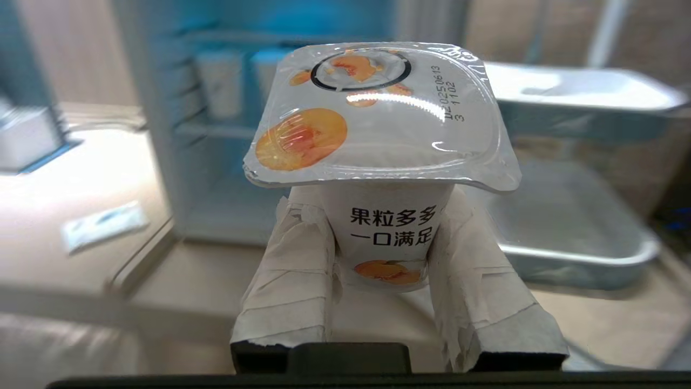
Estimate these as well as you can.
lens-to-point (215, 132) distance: 51.8 cm.
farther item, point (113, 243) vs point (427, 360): Point (113, 243).
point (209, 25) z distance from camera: 57.4 cm.
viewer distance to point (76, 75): 109.0 cm.
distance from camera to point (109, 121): 108.5 cm.
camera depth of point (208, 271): 55.2 cm.
